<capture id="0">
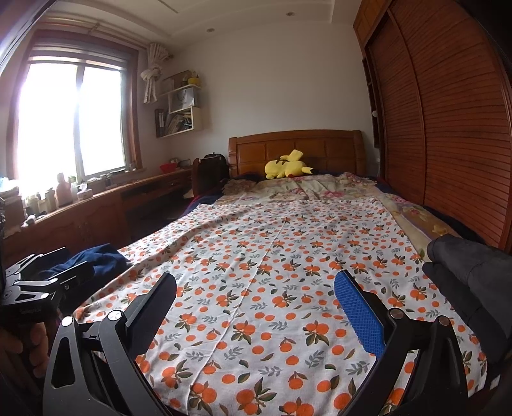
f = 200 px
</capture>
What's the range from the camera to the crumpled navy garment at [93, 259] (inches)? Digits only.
19.9
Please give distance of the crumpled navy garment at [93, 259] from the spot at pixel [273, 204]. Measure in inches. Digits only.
41.2
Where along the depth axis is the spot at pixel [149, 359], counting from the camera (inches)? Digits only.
9.9
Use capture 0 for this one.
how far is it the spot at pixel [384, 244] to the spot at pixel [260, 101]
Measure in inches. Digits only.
80.0
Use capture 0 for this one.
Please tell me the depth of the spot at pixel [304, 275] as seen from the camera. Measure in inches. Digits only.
20.0
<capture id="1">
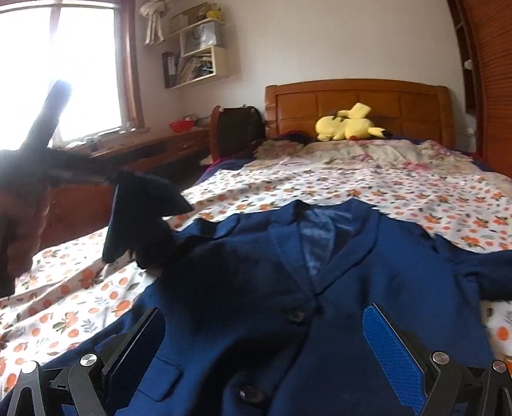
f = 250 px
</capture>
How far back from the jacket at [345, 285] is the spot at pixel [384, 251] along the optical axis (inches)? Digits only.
2.3
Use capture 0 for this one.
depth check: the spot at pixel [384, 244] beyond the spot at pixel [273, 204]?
nope
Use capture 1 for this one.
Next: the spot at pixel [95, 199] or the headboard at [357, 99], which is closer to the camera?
spot at pixel [95, 199]
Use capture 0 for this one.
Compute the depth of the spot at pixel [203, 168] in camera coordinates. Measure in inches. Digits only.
60.8
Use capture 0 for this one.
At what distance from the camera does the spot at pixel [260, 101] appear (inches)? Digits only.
77.6
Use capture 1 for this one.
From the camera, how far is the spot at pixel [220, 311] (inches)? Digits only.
10.8
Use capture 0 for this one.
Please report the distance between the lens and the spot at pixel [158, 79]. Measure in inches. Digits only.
67.5
